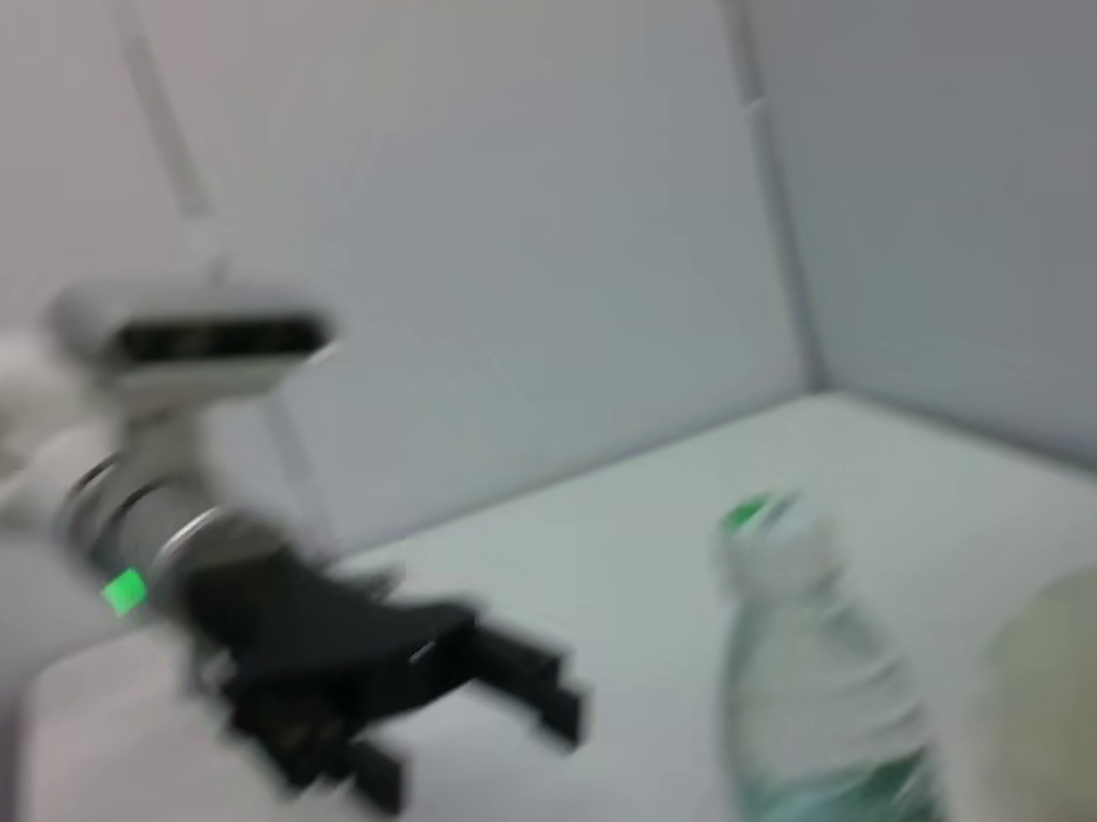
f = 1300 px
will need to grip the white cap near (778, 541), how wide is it 3cm or so.
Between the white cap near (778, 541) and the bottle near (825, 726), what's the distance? Estimated: 5cm.
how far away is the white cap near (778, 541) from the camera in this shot It's 34cm away.
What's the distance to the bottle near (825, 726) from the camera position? Depth: 35cm.
